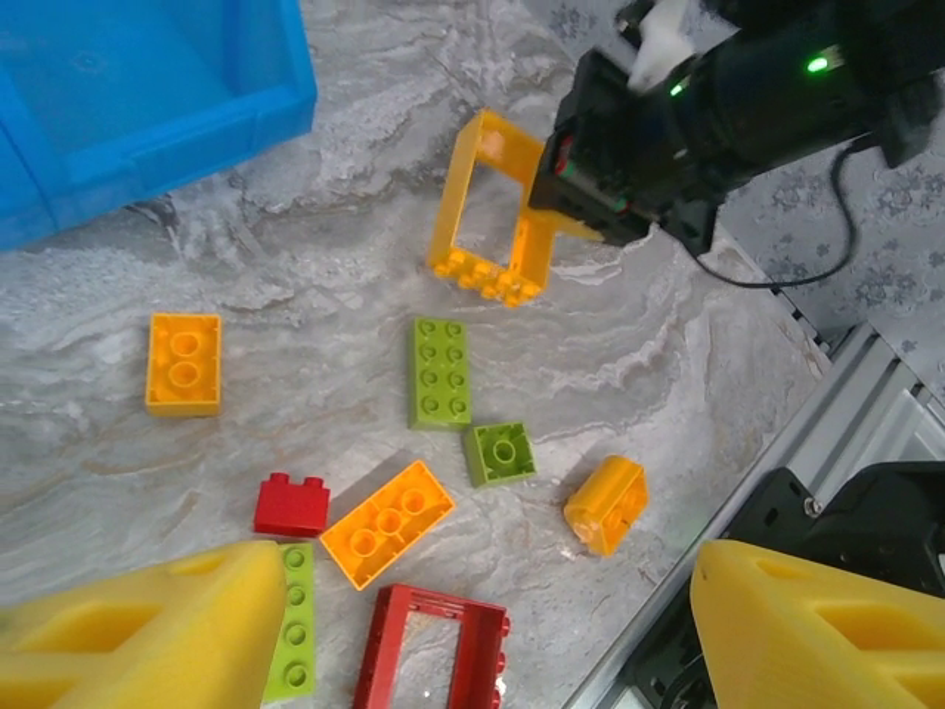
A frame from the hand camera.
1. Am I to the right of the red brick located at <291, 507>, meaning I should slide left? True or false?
true
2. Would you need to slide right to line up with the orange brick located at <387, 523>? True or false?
false
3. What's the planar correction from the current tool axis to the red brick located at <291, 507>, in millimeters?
left 89 mm, then down 104 mm
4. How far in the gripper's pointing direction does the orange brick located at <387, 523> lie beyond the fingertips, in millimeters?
155 mm
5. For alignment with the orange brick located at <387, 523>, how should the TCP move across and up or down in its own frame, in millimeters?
left 49 mm, then down 128 mm
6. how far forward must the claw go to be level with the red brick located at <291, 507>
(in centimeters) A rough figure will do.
14 cm
